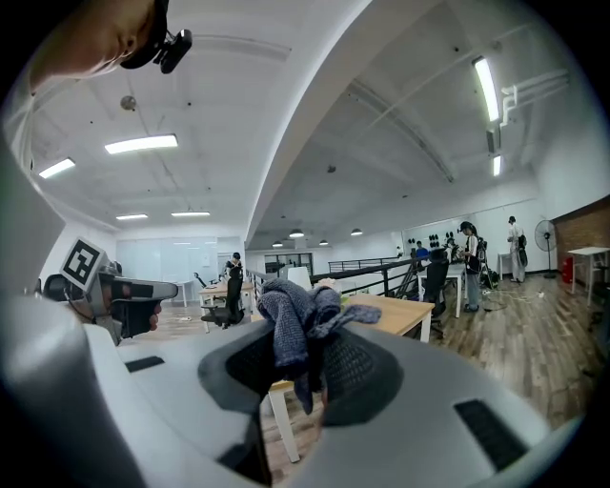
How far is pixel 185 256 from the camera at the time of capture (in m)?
4.12

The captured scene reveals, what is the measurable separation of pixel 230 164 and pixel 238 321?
3.32 m

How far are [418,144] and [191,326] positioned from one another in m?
6.06

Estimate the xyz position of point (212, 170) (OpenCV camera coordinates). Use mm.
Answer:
(-2302, -1900, 2954)

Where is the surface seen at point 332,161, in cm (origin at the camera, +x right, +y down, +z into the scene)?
(61.5, -194.2, 296.8)

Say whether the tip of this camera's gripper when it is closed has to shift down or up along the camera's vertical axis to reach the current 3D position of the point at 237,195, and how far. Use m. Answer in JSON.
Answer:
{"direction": "up", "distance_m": 1.733}

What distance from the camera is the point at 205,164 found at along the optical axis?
107.03 inches

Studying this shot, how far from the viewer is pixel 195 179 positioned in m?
3.13

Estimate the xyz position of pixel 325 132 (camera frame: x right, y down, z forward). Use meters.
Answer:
(0.367, -2.057, 2.189)

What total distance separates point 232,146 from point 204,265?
391.0cm

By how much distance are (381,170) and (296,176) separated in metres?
2.23

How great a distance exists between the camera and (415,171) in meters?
3.16

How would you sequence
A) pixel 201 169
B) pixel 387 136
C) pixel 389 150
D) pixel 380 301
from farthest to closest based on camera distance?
pixel 201 169, pixel 389 150, pixel 387 136, pixel 380 301

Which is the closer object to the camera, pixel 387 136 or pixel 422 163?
pixel 387 136

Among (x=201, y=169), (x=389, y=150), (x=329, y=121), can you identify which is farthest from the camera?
(x=201, y=169)

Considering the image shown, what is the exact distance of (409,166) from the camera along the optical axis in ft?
9.81

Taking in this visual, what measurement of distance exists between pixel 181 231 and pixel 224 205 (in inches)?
71.29

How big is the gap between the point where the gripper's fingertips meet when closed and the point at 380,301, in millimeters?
1297

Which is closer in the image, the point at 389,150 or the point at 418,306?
the point at 418,306

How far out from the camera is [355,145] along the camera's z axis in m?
2.47

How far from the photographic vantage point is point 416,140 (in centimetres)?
212.0

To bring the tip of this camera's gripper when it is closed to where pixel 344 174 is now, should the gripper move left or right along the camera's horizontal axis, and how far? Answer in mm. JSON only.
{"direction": "right", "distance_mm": 1039}

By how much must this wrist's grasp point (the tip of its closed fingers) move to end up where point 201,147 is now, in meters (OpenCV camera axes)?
(-2.096, -2.078, 2.096)

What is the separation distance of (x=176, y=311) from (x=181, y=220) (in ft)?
10.03

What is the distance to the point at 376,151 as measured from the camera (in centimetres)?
258.5

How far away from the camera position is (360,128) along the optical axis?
2.04 meters

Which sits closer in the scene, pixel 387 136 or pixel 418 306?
pixel 418 306
